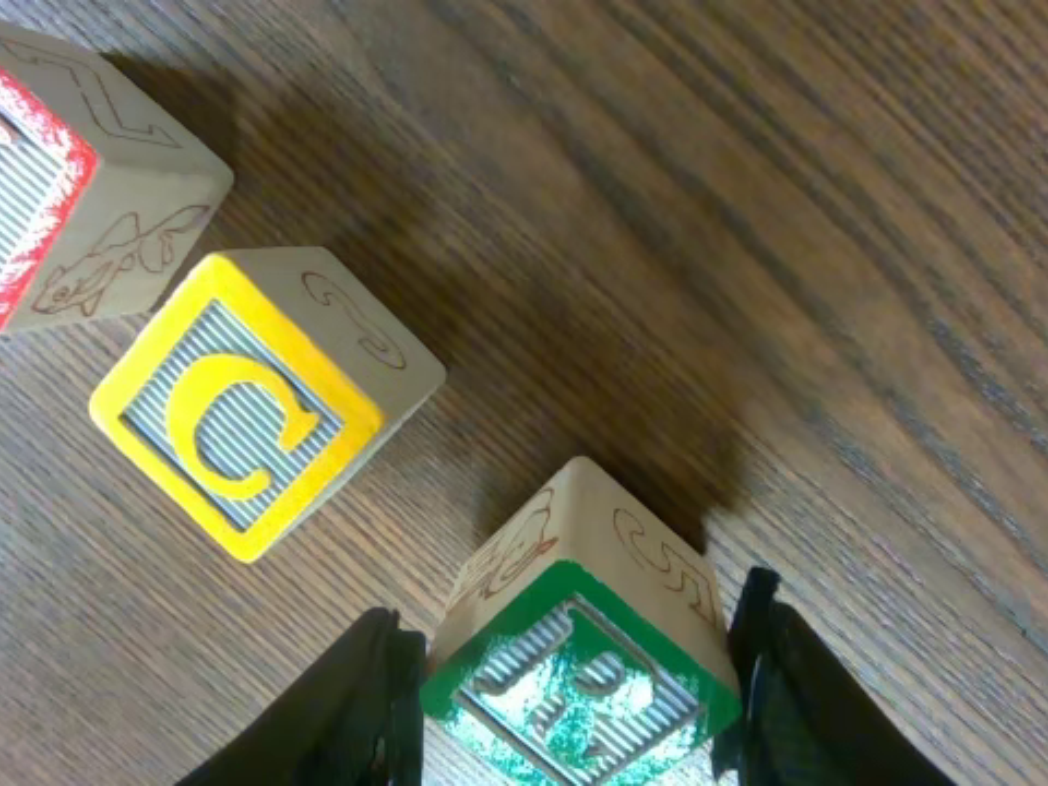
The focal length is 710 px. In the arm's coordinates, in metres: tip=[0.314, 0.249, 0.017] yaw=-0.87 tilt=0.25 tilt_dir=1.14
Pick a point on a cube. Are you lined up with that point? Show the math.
Cube: at (33, 188)
Spot straight below the gripper: (551, 568)
Offset right in the image ~ -0.060 m
Offset up in the image ~ 0.060 m
Image right, in the arm's axes = (cos(yaw), sin(yaw)) = (cos(-0.87), sin(-0.87)) = (0.645, -0.764)
Image up, in the arm's axes = (-sin(yaw), cos(yaw)) = (0.764, 0.645)
Move = offset right * image right + offset up * image up = -0.060 * (0.645, -0.764) + 0.060 * (0.764, 0.645) = (0.007, 0.085) m
Target = tip + move = (0.314, 0.249) + (0.007, 0.085) = (0.321, 0.334) m
Length of the move = sqrt(0.007**2 + 0.085**2) = 0.085 m
Lined up (within 0.02 m)? 0.085 >= 0.02, so no
